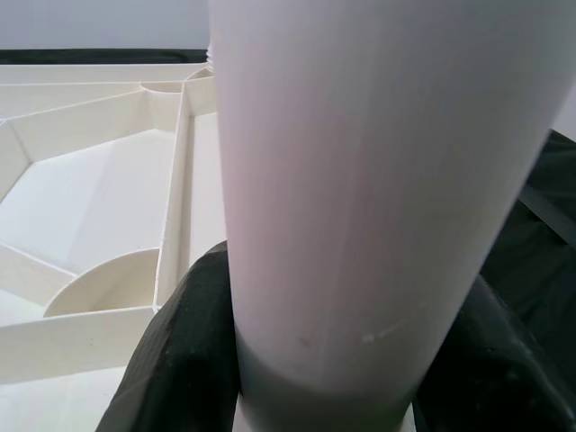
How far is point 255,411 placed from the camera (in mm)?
66

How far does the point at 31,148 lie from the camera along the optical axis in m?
0.26

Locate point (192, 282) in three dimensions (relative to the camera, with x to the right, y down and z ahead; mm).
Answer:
(-17, 12, 65)

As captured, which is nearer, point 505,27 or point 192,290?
point 505,27

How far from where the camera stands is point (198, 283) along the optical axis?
6.4 centimetres

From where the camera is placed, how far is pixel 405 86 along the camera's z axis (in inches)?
1.65

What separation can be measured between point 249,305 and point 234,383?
0.052ft

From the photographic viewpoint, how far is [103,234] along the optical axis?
195mm

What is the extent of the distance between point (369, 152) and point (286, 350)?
0.103ft

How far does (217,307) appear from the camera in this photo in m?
0.06

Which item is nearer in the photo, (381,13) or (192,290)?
(381,13)

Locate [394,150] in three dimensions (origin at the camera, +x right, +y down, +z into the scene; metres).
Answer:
(0.013, -0.008, 0.045)

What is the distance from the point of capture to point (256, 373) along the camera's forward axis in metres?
0.06

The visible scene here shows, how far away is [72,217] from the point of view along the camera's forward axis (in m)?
0.21

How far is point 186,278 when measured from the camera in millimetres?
67

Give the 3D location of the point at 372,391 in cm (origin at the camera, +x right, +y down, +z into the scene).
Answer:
(1.3, 2.8, 5.6)

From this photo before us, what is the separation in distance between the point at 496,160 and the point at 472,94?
0.033 ft

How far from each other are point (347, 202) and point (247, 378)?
0.119 ft

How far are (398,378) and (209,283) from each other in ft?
0.11

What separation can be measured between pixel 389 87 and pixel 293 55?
0.01 meters
